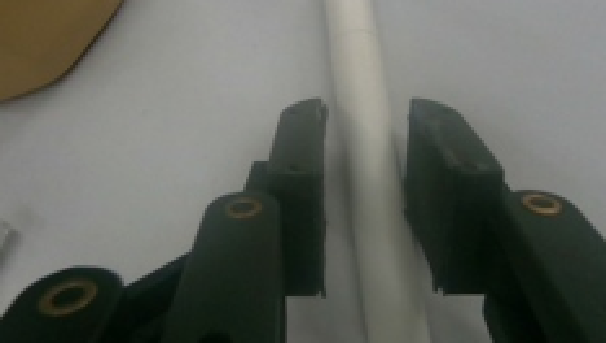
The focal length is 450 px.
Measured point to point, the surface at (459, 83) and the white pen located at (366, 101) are 3.3 cm apart.
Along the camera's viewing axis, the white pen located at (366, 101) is 9.7 cm out.
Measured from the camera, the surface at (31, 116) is 12.1 cm away.
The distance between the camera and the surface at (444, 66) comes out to 11.7 cm.
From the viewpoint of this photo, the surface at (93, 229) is 11.0 cm away.
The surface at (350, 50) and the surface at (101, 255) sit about 7.5 cm from each other.
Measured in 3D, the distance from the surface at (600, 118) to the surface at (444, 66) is 4.2 cm.
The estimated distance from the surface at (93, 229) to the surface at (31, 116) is 3.7 cm.
